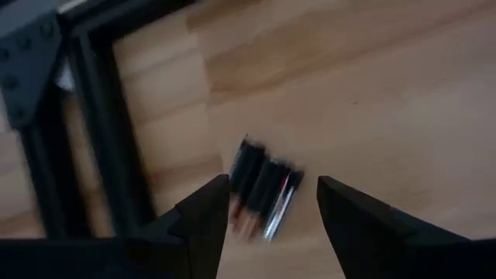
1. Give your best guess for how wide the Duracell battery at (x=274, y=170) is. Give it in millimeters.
The Duracell battery at (x=274, y=170): about 14 mm.
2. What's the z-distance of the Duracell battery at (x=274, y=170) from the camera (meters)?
I'd say 0.145 m.
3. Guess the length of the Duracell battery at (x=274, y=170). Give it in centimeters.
I'd put the Duracell battery at (x=274, y=170) at 5.2 cm.
